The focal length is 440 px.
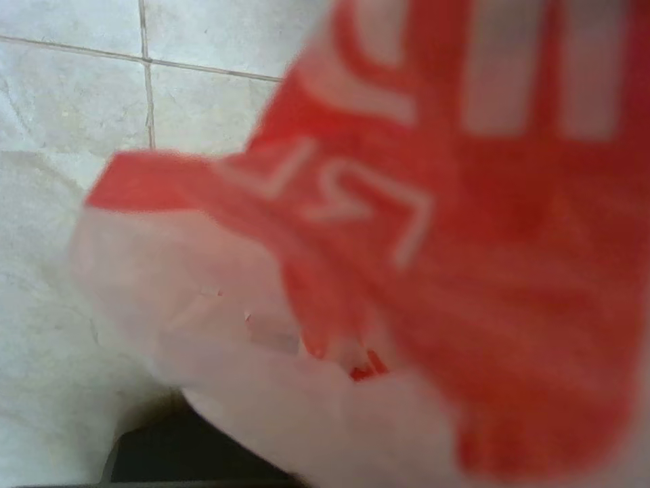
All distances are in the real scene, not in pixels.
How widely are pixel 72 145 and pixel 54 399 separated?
0.317 metres

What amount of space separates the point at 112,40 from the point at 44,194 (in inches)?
5.25

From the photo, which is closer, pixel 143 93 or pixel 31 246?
pixel 143 93

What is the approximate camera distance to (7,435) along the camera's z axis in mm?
529

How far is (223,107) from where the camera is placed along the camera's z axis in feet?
1.050

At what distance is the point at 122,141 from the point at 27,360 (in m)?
0.269

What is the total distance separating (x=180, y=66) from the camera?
11.73 inches

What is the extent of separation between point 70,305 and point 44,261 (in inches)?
2.04

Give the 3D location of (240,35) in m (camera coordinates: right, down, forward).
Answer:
(-0.053, -0.134, 0.289)

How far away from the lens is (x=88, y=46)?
0.934 ft

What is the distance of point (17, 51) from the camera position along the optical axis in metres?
0.283

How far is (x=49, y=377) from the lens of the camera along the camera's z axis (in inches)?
18.65

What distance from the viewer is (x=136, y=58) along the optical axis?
292mm

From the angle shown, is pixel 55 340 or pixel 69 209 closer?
pixel 69 209

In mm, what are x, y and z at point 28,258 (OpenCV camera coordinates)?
(-242, 12, 379)

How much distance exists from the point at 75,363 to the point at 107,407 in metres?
0.081

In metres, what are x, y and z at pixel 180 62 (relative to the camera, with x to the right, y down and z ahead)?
(-0.093, -0.118, 0.296)

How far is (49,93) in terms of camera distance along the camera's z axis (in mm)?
300

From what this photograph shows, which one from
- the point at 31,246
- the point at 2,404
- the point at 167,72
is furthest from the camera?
the point at 2,404

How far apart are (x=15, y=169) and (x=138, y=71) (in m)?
0.120

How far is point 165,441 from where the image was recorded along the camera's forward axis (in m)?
0.465

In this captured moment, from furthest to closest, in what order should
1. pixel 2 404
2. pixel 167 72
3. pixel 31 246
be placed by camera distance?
1. pixel 2 404
2. pixel 31 246
3. pixel 167 72
